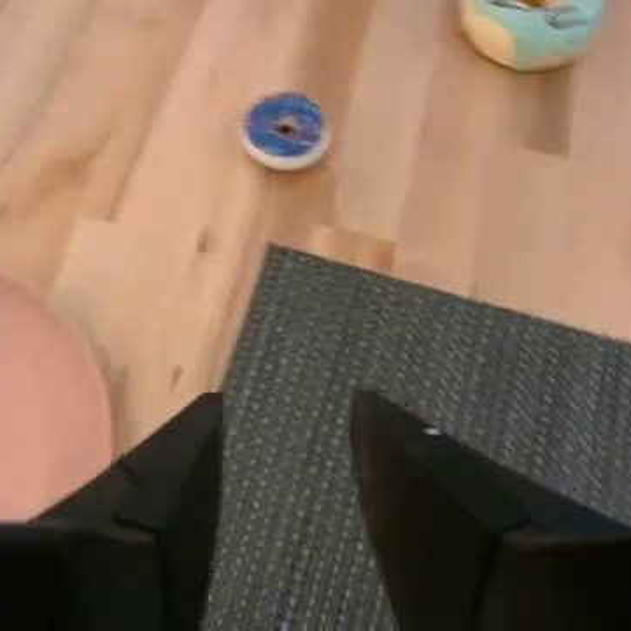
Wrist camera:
Prompt: distance camera the blue donut at (284, 121)
Response: 32.2 cm

Prompt: Quick one: is the blue donut at (284, 121) under 5.8 cm wide? (Y/N)
Response: Y

